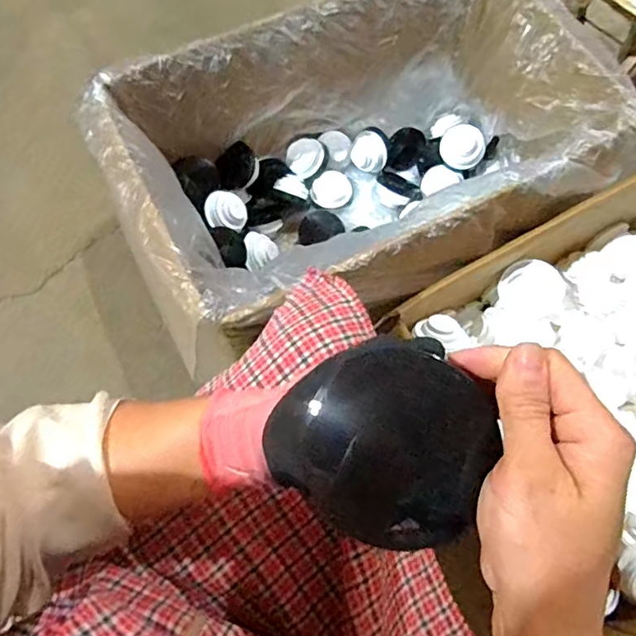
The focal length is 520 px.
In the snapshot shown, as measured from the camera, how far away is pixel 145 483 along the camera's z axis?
0.33m

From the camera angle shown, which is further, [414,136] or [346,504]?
[414,136]

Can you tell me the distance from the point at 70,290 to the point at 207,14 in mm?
780

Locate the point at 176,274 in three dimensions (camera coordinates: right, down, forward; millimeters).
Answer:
(-166, -51, 613)

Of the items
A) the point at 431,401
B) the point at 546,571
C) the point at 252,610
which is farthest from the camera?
the point at 252,610

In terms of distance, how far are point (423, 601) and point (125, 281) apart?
0.77 m

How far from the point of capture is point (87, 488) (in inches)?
12.74

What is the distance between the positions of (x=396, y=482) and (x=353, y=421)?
47mm

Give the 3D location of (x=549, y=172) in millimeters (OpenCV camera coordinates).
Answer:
(308, -193, 680)

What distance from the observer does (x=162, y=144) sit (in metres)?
0.85

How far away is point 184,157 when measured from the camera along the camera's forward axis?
918 millimetres

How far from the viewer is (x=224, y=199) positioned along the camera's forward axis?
35.73 inches

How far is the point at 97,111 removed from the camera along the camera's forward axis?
0.73 m

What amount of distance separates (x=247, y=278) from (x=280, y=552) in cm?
33.0

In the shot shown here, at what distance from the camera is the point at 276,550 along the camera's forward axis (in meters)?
0.43

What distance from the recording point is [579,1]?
934 millimetres

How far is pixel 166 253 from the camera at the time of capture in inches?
24.75

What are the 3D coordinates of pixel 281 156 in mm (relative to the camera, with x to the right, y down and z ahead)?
(-70, -316, 1010)

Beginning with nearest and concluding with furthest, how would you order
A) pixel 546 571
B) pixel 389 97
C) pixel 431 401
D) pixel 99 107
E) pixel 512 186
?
pixel 546 571 → pixel 431 401 → pixel 512 186 → pixel 99 107 → pixel 389 97

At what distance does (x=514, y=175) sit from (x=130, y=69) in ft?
1.85

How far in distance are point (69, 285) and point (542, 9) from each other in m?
0.94

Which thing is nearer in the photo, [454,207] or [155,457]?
[155,457]
